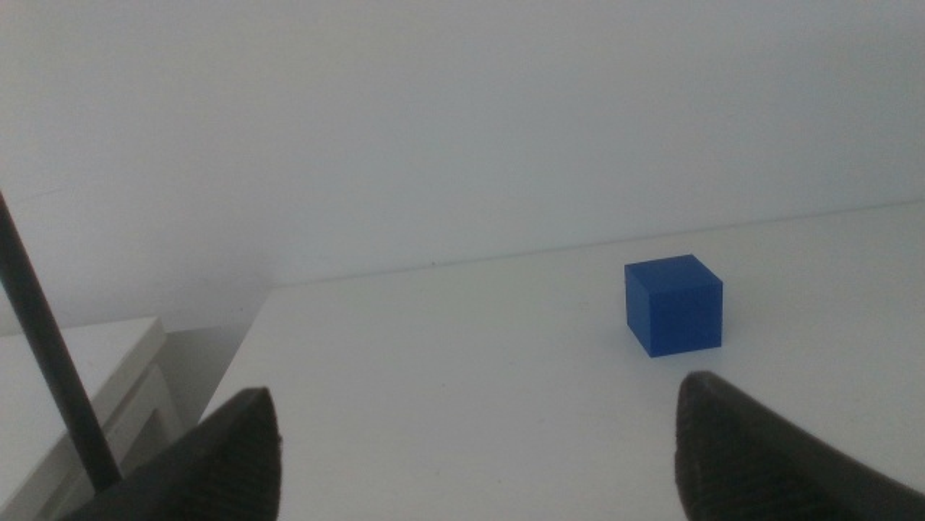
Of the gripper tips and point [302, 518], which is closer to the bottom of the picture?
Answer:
Point [302, 518] is nearer the bottom of the picture than the gripper tips.
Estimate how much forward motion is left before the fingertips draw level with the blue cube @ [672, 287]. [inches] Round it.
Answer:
The blue cube @ [672, 287]: 11 in.
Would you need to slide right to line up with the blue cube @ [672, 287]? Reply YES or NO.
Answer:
YES
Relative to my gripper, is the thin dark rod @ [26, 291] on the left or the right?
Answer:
Looks like left.
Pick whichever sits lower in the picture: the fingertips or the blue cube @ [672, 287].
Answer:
In the picture, the fingertips appear lower than the blue cube @ [672, 287].
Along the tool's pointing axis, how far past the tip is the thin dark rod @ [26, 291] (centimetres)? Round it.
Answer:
24 cm or so.
